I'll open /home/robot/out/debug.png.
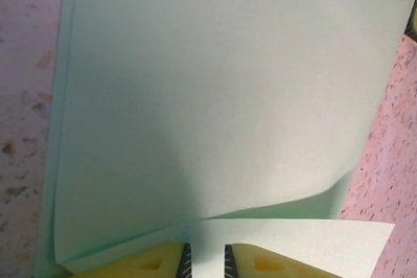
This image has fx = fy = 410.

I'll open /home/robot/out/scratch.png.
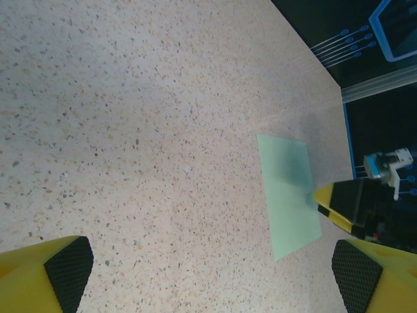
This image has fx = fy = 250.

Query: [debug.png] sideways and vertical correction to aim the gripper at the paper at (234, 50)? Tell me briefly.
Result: Move 0.005 metres to the right and 0.045 metres up.
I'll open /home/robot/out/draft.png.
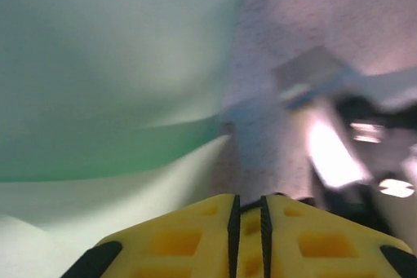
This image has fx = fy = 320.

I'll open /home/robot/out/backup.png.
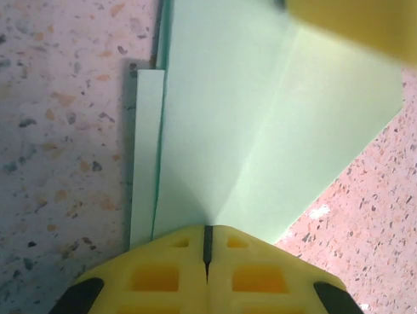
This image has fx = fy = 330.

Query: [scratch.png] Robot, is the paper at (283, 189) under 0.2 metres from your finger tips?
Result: no
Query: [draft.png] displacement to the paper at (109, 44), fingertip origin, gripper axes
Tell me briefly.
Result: It's 0.046 metres to the left, 0.040 metres up and 0.030 metres forward.
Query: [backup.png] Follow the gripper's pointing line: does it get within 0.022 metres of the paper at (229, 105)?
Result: no
